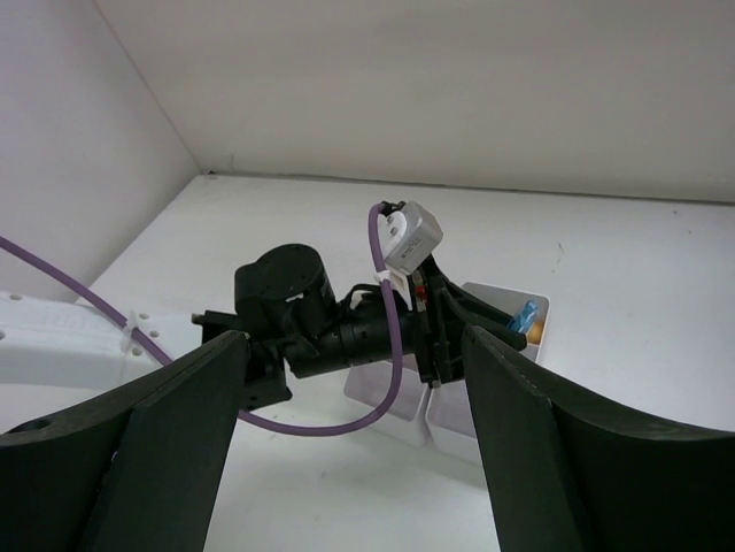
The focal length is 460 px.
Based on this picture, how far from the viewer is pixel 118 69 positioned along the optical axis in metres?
0.929

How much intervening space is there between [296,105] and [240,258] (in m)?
0.310

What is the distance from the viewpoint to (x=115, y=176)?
3.107 ft

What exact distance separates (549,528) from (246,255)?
807mm

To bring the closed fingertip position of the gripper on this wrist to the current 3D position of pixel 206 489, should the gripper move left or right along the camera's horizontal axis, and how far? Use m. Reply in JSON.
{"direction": "left", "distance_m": 0.036}

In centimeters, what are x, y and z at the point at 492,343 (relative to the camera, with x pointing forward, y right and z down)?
(12.5, 3.4, 1.8)

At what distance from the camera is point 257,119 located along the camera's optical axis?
931 millimetres

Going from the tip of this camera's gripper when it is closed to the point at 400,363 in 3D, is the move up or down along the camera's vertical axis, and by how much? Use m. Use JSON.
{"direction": "down", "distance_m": 0.045}

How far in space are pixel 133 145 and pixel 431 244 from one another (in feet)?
2.944

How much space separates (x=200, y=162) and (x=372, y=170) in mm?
479

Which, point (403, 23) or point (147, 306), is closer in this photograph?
point (403, 23)

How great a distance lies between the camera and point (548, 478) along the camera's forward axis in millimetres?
79

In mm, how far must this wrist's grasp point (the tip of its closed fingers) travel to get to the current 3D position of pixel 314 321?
199

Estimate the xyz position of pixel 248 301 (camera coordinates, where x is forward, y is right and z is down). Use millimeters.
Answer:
(331, -88, 16)

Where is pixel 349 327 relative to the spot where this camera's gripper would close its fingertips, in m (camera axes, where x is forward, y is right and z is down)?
(0.221, -0.011, 0.020)

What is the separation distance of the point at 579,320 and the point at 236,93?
75.6 centimetres

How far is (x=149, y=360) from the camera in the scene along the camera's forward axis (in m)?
0.342

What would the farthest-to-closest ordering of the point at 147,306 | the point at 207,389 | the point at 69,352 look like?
the point at 147,306
the point at 69,352
the point at 207,389

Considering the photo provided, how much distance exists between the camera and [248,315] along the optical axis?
339mm

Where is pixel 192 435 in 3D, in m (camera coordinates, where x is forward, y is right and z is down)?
(0.105, -0.041, 0.036)

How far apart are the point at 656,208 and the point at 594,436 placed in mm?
754

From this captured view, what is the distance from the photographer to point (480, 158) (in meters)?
0.789

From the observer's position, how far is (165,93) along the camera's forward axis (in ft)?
3.226

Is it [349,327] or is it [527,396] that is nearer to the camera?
[527,396]

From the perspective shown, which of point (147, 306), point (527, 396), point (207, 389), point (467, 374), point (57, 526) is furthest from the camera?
point (147, 306)

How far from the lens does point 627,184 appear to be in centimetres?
71.5

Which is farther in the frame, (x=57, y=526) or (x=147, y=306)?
(x=147, y=306)
